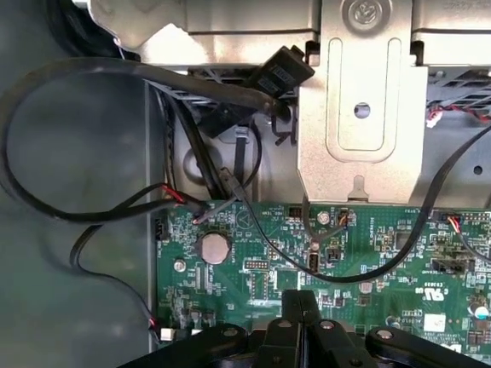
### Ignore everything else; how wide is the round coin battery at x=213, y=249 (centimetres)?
2.3 centimetres

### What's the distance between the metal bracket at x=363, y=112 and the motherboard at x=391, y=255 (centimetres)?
11.8 centimetres

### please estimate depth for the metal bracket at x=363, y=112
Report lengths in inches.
5.1 inches

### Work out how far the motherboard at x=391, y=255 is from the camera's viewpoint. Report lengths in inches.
8.5 inches

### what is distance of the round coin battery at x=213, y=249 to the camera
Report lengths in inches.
8.6 inches

